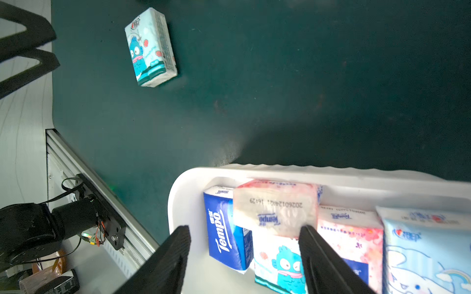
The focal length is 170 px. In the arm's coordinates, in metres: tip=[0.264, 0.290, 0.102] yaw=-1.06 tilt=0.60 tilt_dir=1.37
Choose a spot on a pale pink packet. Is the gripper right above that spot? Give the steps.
Pale pink packet: at (275, 206)
Going straight down, the gripper lands at: (257, 223)
Offset right in the picture ≈ 0.011 m
Offset up in the picture ≈ 0.013 m
Picture right, in the arm's axes = (cos(yaw), sin(yaw)) = (cos(-1.06), sin(-1.06)) = (0.489, -0.872)
Picture up, in the arm's axes = (-sin(yaw), cos(yaw)) = (0.872, 0.489)
Move = offset right · picture right + offset up · picture up = 0.011 · (0.489, -0.872) + 0.013 · (0.872, 0.489) = (0.017, -0.003) m
New position = tip + move = (0.264, 0.290) + (0.017, -0.003) = (0.281, 0.287) m
Distance to move = √(0.017² + (-0.003)²) = 0.017 m
Lined up (within 0.02 m)? 0.017 < 0.02, so yes
